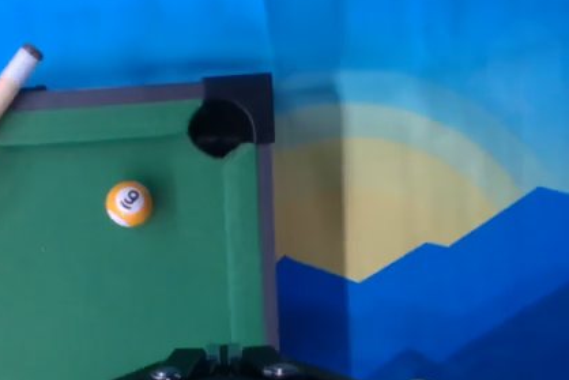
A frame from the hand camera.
Query: Let's figure out how wide the pool ball at pixel (127, 203) is.
Result: 2.4 cm
Query: Give me the range from the camera to the pool ball at pixel (127, 203).
Result: 33.4 cm
